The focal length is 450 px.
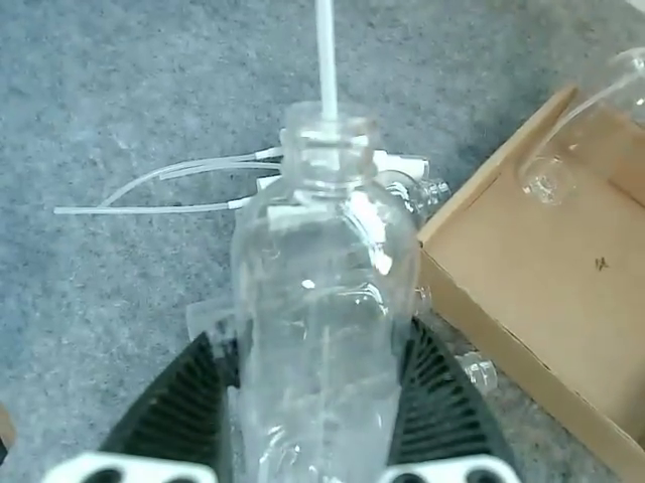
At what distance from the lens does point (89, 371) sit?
8.17 inches

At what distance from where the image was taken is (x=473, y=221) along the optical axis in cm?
26.2

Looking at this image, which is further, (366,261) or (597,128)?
(597,128)

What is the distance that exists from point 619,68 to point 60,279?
0.927 feet

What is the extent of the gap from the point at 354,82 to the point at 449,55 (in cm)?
7.5

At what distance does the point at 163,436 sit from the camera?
0.267 ft

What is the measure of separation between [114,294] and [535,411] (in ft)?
0.701

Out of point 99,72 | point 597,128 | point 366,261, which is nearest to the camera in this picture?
point 366,261

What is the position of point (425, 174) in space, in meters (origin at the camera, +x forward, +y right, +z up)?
(0.265, 0.053, 0.039)

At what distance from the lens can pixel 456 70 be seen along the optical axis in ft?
1.026

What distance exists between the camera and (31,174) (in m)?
0.245

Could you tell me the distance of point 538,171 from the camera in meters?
0.279

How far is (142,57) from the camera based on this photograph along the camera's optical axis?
0.942 ft

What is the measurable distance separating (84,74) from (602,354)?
1.099 feet

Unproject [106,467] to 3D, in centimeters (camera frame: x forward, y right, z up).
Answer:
(7.1, -3.5, -3.5)

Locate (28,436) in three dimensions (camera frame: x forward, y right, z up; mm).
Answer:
(194, -131, -83)

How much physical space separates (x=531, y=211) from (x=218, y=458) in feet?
0.784

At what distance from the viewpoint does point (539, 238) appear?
0.863 ft

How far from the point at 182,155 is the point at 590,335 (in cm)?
24.4

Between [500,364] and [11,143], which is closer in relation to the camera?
[500,364]

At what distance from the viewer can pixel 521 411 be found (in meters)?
0.222

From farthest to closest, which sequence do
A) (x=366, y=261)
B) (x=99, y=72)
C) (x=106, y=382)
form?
(x=99, y=72)
(x=106, y=382)
(x=366, y=261)

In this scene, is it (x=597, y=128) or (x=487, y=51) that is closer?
(x=597, y=128)
